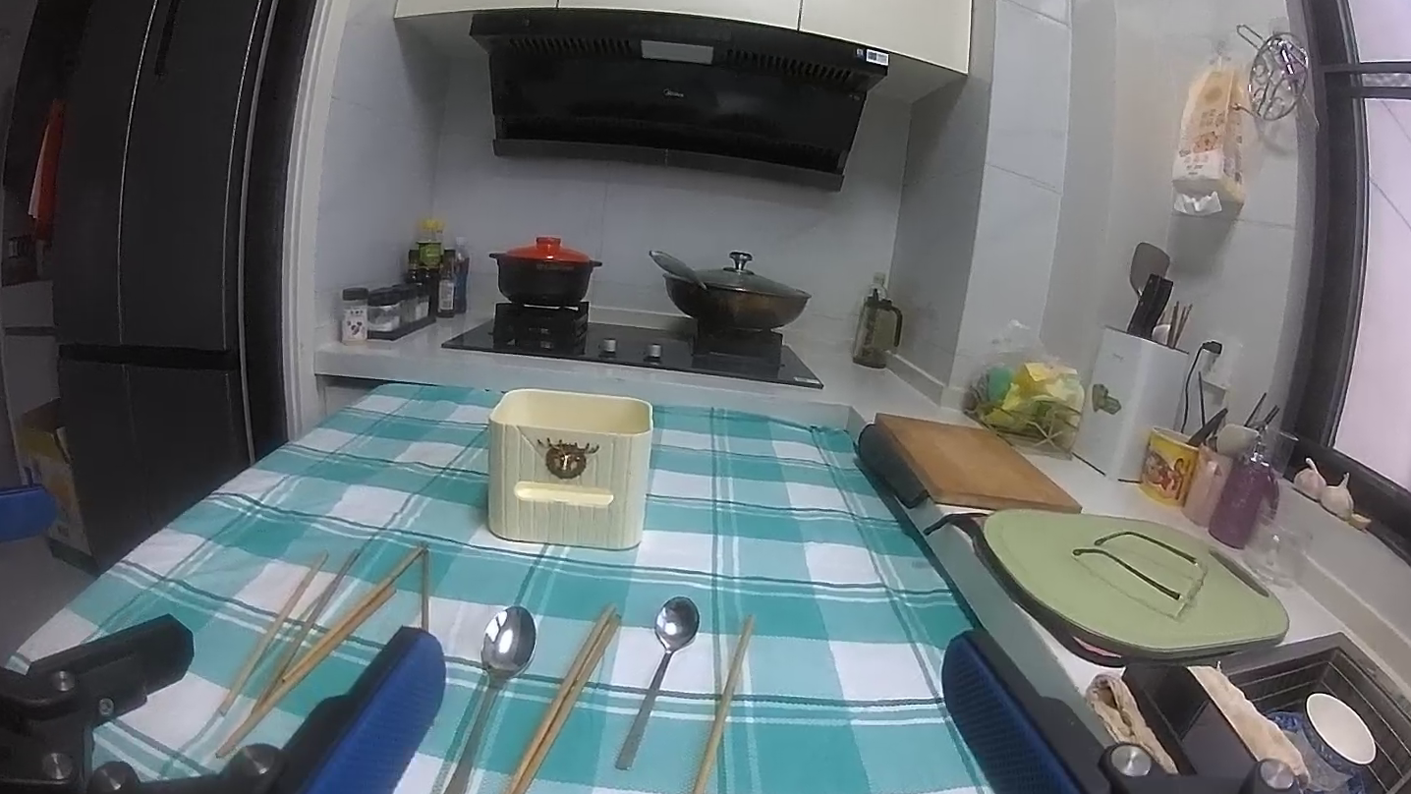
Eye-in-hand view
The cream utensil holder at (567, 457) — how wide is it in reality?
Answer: 0.154 metres
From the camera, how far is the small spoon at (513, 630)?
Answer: 0.424 metres
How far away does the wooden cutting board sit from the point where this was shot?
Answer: 0.736 metres
